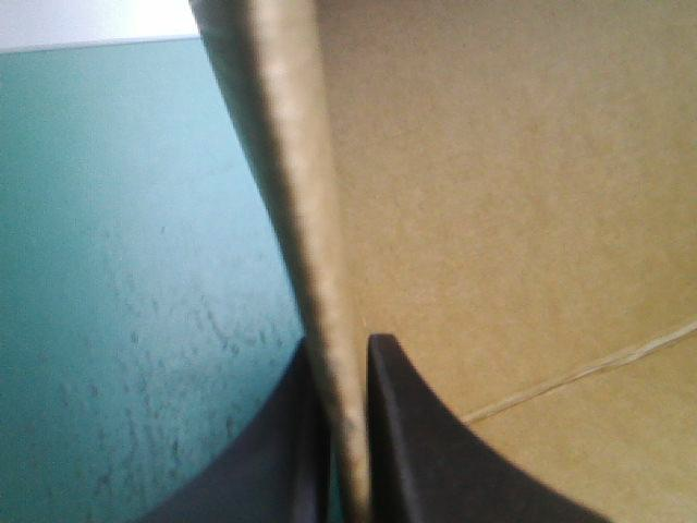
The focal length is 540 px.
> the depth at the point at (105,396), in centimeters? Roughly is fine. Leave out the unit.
32
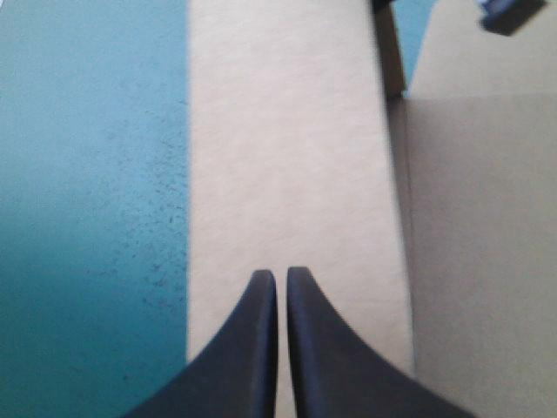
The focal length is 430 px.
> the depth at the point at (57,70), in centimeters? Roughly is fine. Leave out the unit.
49
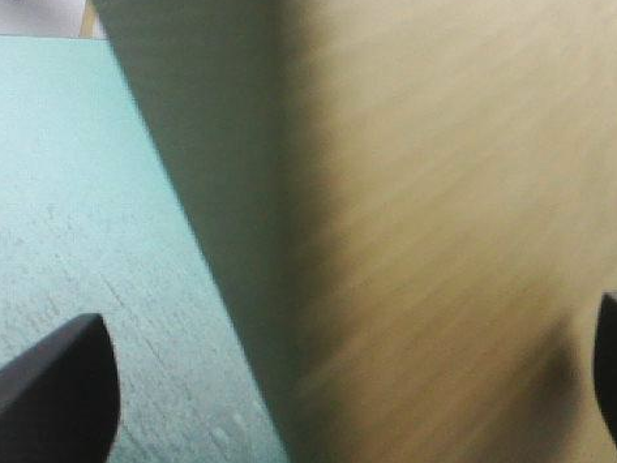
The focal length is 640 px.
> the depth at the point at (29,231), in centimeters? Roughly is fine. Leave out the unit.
47
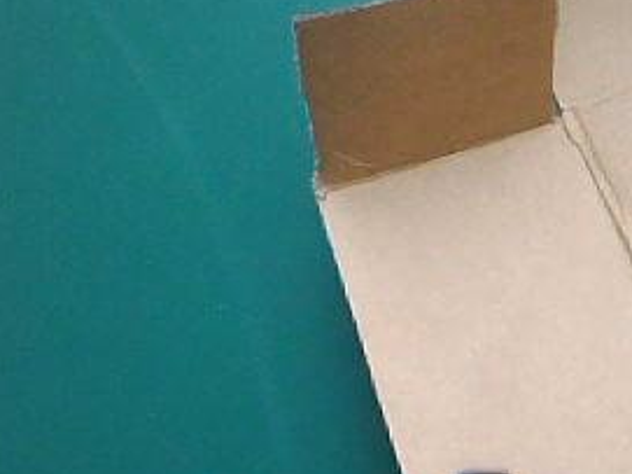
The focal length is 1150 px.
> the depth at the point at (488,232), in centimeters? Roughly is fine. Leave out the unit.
43
